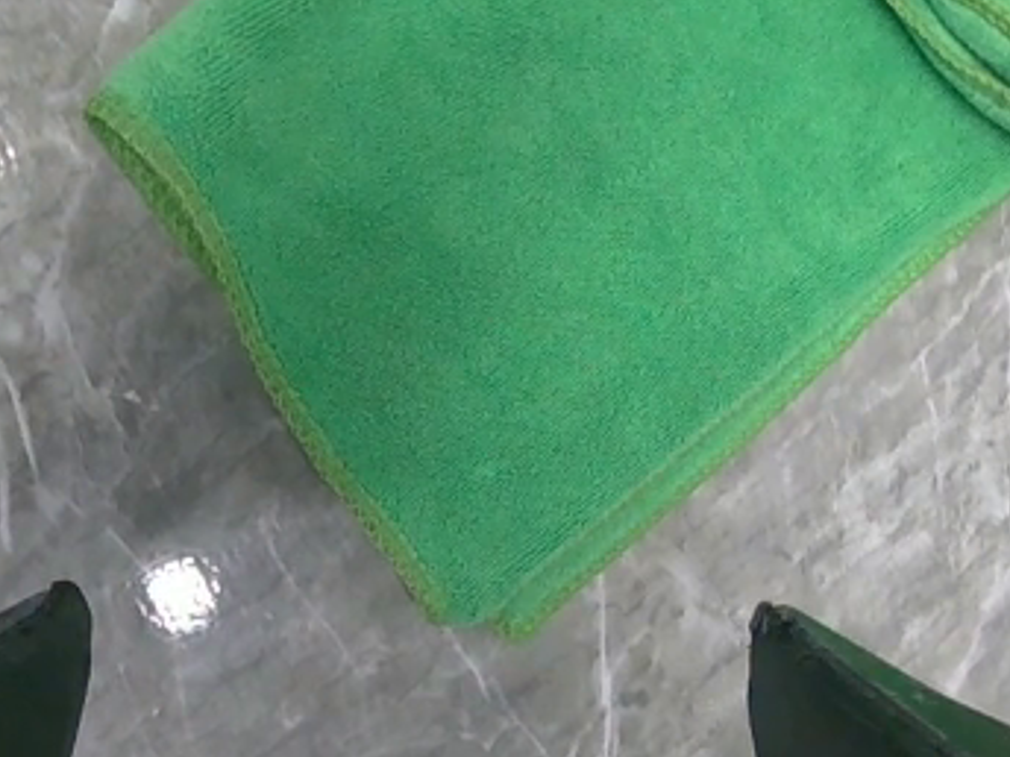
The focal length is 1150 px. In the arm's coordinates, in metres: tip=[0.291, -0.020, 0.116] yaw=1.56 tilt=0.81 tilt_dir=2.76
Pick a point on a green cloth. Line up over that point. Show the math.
Green cloth: pixel (553, 151)
Going straight down, the gripper lands at: (259, 504)
Offset right in the picture: about 0.064 m
Offset up in the picture: about 0.077 m
Picture right, in the arm's axes = (cos(yaw), sin(yaw)) = (cos(1.56), sin(1.56)) = (0.011, 1.000)
Picture up, in the arm's axes = (-sin(yaw), cos(yaw)) = (-1.000, 0.011)
Move = offset right * picture right + offset up * picture up = 0.064 * (0.011, 1.000) + 0.077 * (-1.000, 0.011) = (-0.076, 0.065) m
Target = tip + move = (0.291, -0.020) + (-0.076, 0.065) = (0.215, 0.045) m
Distance to move = sqrt((-0.076)^2 + 0.065^2) = 0.100 m
Lined up before moving (within 0.02 m)? 0.100 >= 0.02, so no
